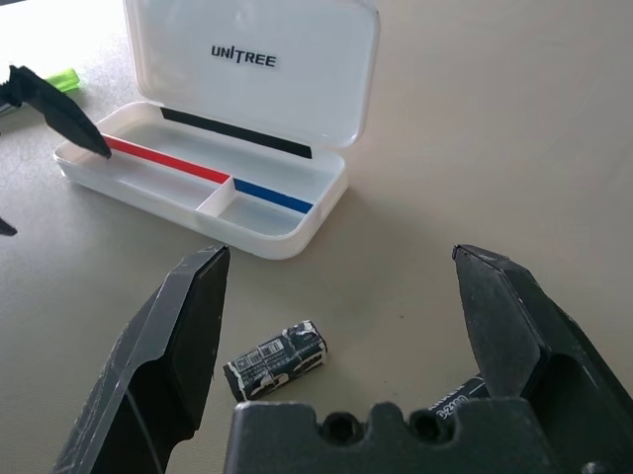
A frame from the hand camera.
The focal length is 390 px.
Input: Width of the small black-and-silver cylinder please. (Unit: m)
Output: ~0.02 m
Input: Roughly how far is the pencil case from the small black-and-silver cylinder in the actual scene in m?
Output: ~0.18 m
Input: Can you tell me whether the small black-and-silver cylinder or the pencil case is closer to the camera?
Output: the small black-and-silver cylinder
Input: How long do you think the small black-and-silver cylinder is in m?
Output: ~0.04 m
